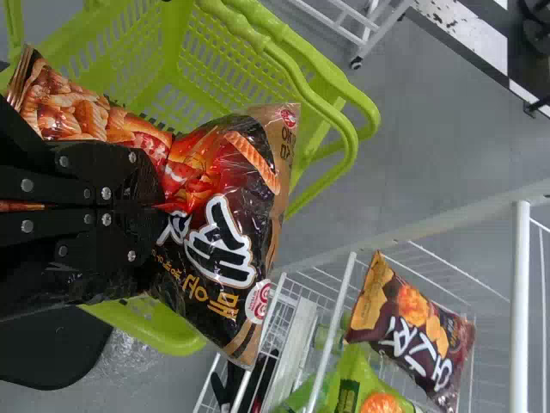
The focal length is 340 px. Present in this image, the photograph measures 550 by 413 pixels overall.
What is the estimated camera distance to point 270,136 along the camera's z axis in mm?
198

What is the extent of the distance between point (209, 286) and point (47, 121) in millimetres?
124

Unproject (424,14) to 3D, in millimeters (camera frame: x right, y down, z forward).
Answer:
(891, -1164, 2046)

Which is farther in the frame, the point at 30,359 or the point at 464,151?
the point at 464,151

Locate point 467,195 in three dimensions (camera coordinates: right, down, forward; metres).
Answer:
(0.978, -0.046, 1.742)

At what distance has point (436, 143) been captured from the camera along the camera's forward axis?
1.767 meters

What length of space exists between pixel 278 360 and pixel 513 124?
2140 mm

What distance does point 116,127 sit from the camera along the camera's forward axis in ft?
0.657

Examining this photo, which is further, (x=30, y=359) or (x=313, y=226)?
(x=313, y=226)

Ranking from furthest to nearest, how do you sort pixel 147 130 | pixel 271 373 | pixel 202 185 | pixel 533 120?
pixel 533 120 → pixel 271 373 → pixel 147 130 → pixel 202 185

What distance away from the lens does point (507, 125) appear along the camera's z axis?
2.040 metres

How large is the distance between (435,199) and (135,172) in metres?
1.720

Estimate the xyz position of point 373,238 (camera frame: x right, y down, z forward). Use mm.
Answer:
(140, 51, 504)

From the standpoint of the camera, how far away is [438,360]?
47.7 cm

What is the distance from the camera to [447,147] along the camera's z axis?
178.9 cm

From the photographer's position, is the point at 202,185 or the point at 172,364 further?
the point at 172,364

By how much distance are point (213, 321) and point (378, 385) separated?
0.371 meters

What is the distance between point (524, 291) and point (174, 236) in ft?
0.907

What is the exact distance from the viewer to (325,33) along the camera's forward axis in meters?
1.691

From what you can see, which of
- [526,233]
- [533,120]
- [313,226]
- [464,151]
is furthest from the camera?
[533,120]

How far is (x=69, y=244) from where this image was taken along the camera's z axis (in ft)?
0.367

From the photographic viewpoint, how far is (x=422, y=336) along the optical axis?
1.539 feet

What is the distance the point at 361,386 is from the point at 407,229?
0.697 feet
